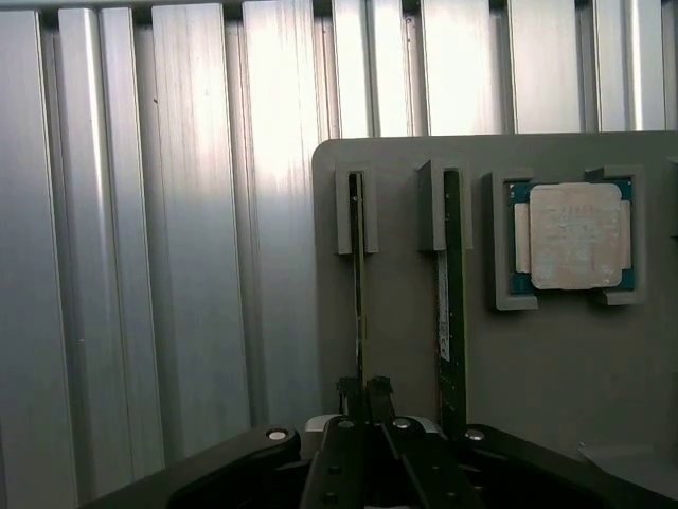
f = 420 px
<question>What distance separates the grey holder at <403, 169> from the square processor chip at <573, 235>?
a: 7.5 cm b: 31.8 cm c: 65.8 cm d: 15.4 cm</question>
<answer>a</answer>
<question>What distance is the grey holder at <403, 169> from the camera at?
a: 30.3 cm b: 86.4 cm c: 18.0 cm d: 51.2 cm</question>
<answer>c</answer>
<question>depth of the square processor chip at <573, 235>
a: 10.9 cm b: 25.9 cm c: 16.8 cm d: 7.1 cm</question>
<answer>c</answer>
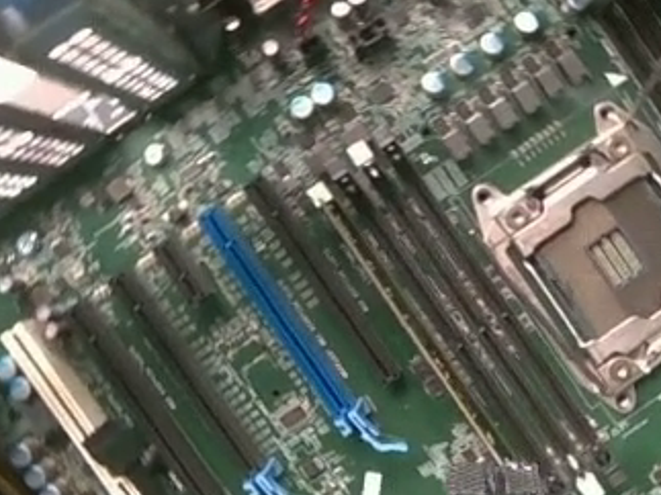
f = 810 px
<question>What distance separates the empty processor socket at <612, 260> from the surface at <471, 72>?
a: 17.3 cm b: 8.9 cm</question>
<answer>b</answer>
<question>What distance is the surface at <535, 211> from the camera at?
a: 29.8 cm b: 16.4 cm</question>
<answer>a</answer>
<question>depth of the empty processor socket at <612, 260>
a: 179.8 cm b: 98.6 cm c: 29.6 cm d: 54.0 cm</question>
<answer>c</answer>
